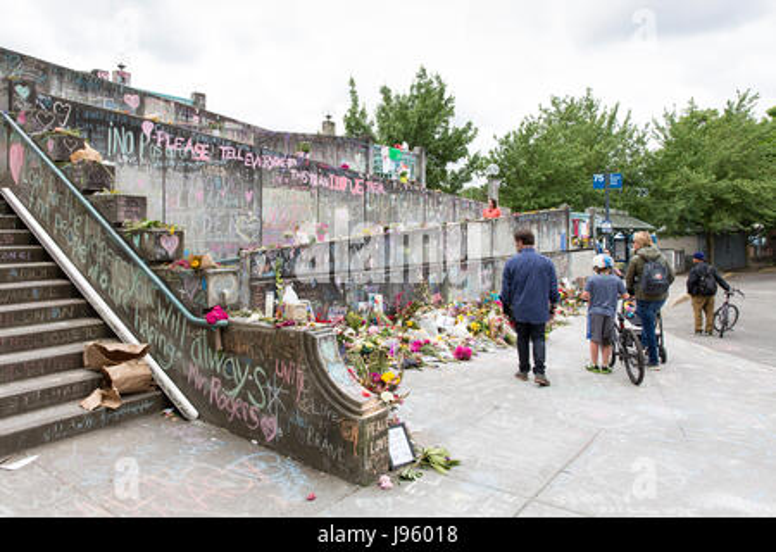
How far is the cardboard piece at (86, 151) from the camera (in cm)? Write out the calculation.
Edge pixels: (69, 156), (101, 156)
Real size ≈ 35.8 cm
Size in the image = 101 − 69 = 32 px
Focal length ≈ 510 px
Distance = focal length × real size / size in the image = 510 × 35.8 / 32 = 570.6 cm
